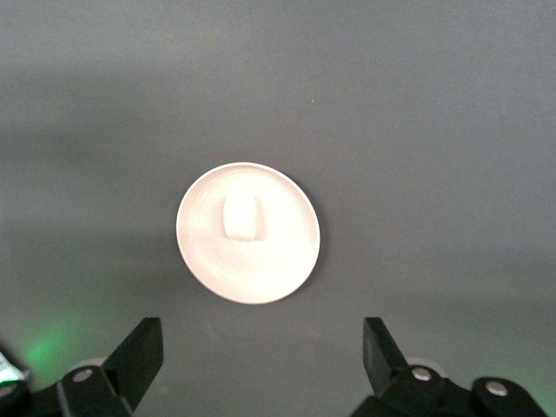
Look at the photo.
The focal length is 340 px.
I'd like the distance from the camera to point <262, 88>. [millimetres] 425
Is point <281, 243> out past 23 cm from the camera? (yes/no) yes
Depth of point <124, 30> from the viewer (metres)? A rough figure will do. 0.43
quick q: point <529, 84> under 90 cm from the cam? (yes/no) yes
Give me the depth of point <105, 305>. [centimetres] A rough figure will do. 54
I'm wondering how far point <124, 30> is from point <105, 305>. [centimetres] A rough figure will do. 40
